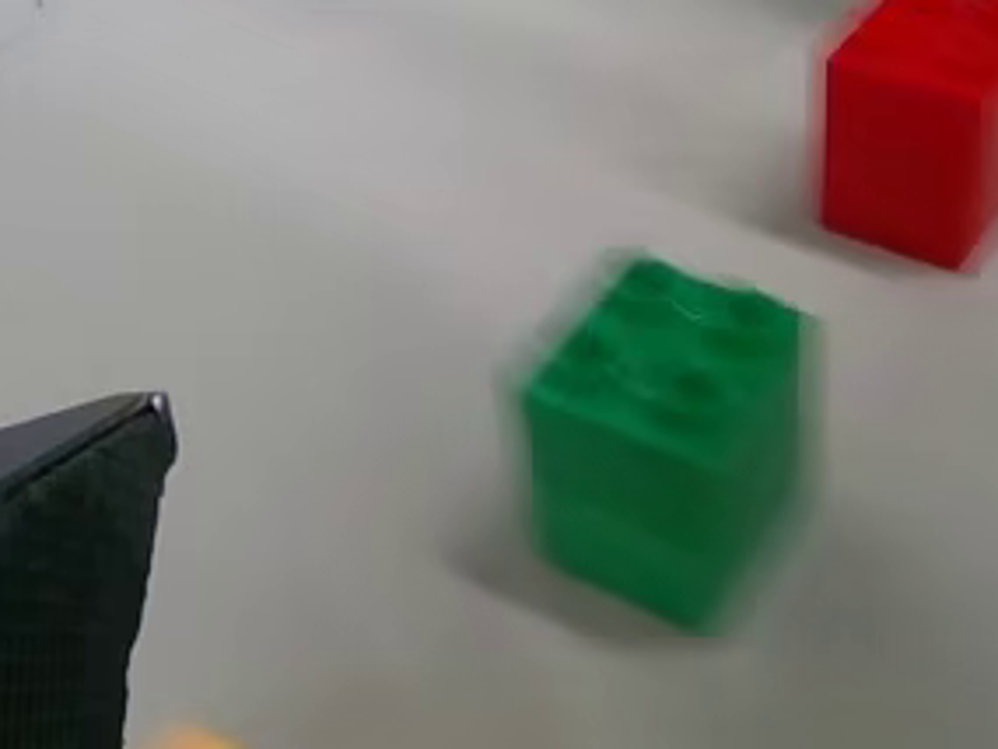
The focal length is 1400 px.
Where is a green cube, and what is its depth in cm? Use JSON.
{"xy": [670, 435], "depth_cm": 18.1}
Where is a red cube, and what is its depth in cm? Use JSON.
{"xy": [936, 113], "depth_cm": 23.2}
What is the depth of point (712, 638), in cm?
19.8
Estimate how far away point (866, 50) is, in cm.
23.8
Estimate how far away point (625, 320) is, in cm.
19.4
